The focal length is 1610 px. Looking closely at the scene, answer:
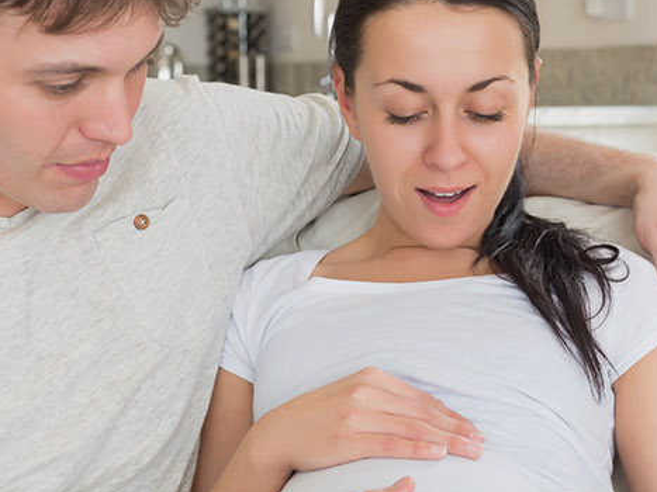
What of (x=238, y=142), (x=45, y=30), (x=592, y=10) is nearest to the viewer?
(x=45, y=30)

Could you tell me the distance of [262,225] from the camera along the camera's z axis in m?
1.39

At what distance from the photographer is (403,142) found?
51.0 inches

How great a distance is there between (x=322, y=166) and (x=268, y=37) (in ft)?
12.3

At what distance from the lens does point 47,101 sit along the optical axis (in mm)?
1149

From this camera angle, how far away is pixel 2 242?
1216mm

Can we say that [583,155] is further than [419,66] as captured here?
Yes

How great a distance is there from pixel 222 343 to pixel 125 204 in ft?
0.50

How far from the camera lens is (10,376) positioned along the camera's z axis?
1198 millimetres

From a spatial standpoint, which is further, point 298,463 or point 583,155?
point 583,155

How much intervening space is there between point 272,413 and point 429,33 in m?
0.32

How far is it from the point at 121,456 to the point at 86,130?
0.26 m

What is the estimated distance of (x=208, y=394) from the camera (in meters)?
1.33

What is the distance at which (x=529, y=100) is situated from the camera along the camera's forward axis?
133cm

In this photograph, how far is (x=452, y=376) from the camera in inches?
49.7

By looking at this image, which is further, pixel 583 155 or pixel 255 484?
pixel 583 155

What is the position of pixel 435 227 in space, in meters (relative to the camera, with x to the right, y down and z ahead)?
(0.09, -0.02, 1.31)

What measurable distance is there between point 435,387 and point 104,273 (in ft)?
0.90

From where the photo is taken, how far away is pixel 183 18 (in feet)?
3.92

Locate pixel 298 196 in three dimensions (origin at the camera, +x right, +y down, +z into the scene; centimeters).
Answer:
(-3, -4, 144)

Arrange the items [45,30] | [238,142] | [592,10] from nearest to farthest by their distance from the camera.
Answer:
[45,30]
[238,142]
[592,10]

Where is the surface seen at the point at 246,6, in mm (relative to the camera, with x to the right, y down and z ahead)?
(-255, -748, 5051)

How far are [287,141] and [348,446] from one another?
0.35 m
